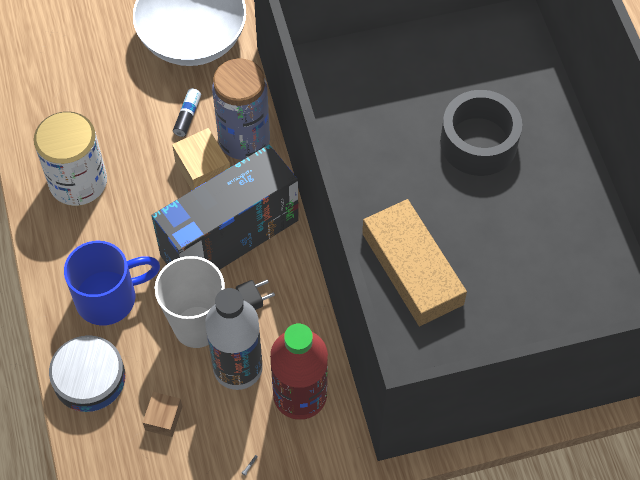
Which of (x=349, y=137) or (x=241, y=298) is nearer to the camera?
(x=241, y=298)

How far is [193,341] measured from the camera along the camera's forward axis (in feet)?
5.134

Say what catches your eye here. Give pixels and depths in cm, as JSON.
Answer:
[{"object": "battery", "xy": [186, 112], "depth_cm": 172.5}, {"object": "jar", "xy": [241, 108], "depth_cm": 160.6}]

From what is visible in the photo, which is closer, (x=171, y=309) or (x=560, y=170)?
(x=171, y=309)

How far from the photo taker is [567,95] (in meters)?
1.757

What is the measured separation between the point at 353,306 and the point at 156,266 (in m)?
0.279

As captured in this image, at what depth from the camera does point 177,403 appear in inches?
60.17

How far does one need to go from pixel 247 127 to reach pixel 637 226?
19.51 inches

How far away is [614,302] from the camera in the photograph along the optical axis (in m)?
1.615

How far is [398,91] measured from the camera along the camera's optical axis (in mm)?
1760

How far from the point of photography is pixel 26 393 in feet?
7.522

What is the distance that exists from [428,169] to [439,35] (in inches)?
8.38

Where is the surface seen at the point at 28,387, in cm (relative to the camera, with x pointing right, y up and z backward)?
(-50.2, -25.4, -229.8)

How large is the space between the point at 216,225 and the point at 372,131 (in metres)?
0.290

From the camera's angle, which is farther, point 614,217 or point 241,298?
point 614,217

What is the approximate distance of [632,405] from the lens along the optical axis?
5.103 feet

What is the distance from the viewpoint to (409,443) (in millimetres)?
1496

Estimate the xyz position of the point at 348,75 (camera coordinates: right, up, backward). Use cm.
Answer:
(3.8, 21.9, -177.2)
